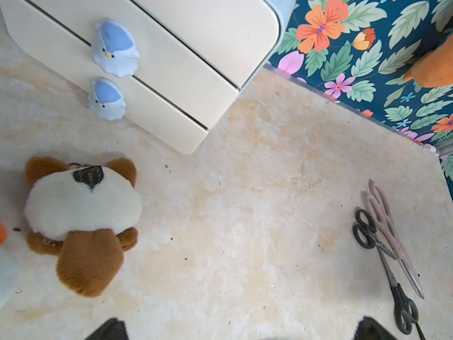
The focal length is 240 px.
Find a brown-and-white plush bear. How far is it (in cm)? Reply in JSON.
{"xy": [84, 206], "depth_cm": 17.0}
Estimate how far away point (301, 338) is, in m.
0.279
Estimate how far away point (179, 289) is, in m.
0.225
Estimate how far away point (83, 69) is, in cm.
20.6
